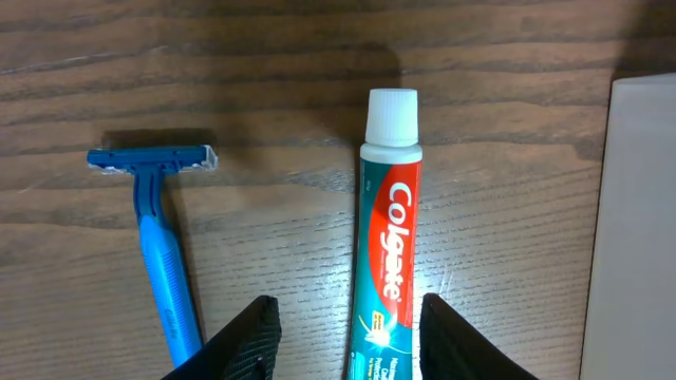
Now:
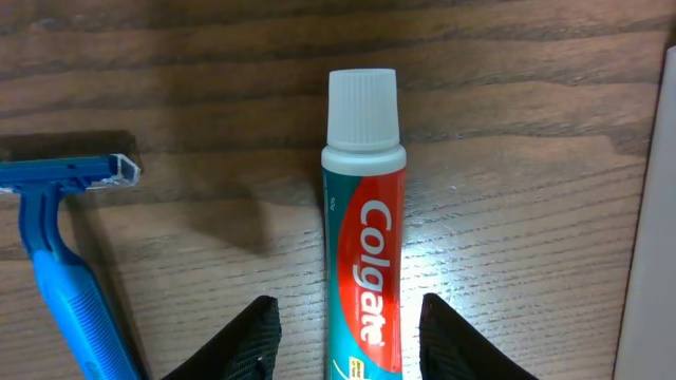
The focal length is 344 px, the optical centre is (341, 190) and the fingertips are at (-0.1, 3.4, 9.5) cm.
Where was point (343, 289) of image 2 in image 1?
[371, 253]
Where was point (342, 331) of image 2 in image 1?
[368, 289]
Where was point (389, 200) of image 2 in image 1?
[410, 183]
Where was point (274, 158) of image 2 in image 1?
[321, 153]
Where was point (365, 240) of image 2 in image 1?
[392, 212]
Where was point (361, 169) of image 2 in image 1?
[391, 159]
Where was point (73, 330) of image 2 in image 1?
[160, 280]
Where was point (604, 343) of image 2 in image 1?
[575, 314]
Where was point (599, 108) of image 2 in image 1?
[565, 123]
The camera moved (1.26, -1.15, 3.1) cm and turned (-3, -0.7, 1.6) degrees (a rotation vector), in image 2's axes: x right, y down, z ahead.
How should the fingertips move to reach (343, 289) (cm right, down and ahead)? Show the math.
Match in image 1: (371, 253)
Lens distortion: small
With the camera's turn undone = (371, 253) rotated by (3, 0.7, -1.6) degrees = (376, 234)
Parallax in y = 234 − 289 = -55 px
Pixels from centre = 234 − 190 = 44 px
Depth = (focal length × move down − pixels from centre × move ahead) ÷ parallax = (344 × (-1.15) − 44 × 3.1) ÷ (-55) = (-395.6 − 136.4) ÷ (-55) = -532 ÷ (-55) = 9.7 cm
Right of the camera = (x − centre x) × depth ÷ focal length = (343 − 341) × 9.7 ÷ 344 = 0.1 cm
Down from the camera = (y − centre y) × depth ÷ focal length = (289 − 190) × 9.7 ÷ 344 = 2.8 cm
Offset = (right, down, depth) − fingertips = (0.1, 2.8, 9.7) − (-0.1, 3.4, 9.5) = (0.2, -0.6, 0.2) cm
Would the fingertips close on that exact spot? yes
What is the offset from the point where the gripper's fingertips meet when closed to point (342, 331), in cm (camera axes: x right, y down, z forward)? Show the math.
Match in image 1: (368, 289)
Lens distortion: small
With the camera's turn undone = (368, 289) rotated by (3, 0.7, -1.6) degrees = (374, 269)
Parallax in y = 269 − 331 = -62 px
Pixels from centre = 269 − 190 = 79 px
Depth = (focal length × move down − pixels from centre × move ahead) ÷ parallax = (344 × (-1.15) − 79 × 3.1) ÷ (-62) = (-395.6 − 244.9) ÷ (-62) = -640.5 ÷ (-62) = 10.3 cm
Right of the camera = (x − centre x) × depth ÷ focal length = (342 − 341) × 10.3 ÷ 344 = 0.0 cm
Down from the camera = (y − centre y) × depth ÷ focal length = (331 − 190) × 10.3 ÷ 344 = 4.2 cm
Offset = (right, down, depth) − fingertips = (0.0, 4.2, 10.3) − (-0.1, 3.4, 9.5) = (0.1, 0.8, 0.8) cm
Would the fingertips close on that exact spot? maybe
